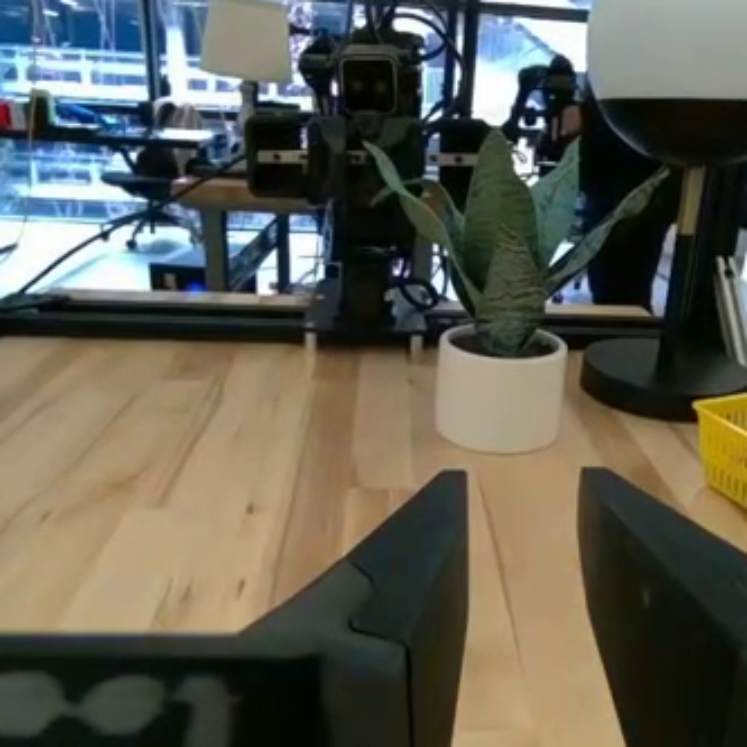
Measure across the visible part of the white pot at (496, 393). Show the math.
True span ≈ 9.6 cm
Edge pixels: (438, 386), (564, 395)
Span in the image = √((564 - 438)² + (395 - 386)²) = 126 px
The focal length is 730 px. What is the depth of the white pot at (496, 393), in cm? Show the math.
Distance = focal length × true span / span in the image = 730 × 9.6 / 126 = 55.6 cm
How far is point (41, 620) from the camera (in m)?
0.35
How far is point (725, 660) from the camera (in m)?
0.06
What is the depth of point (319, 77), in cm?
59.6
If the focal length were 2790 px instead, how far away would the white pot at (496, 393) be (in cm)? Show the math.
Distance = focal length × true span / span in the image = 2790 × 9.6 / 126 = 212.6 cm
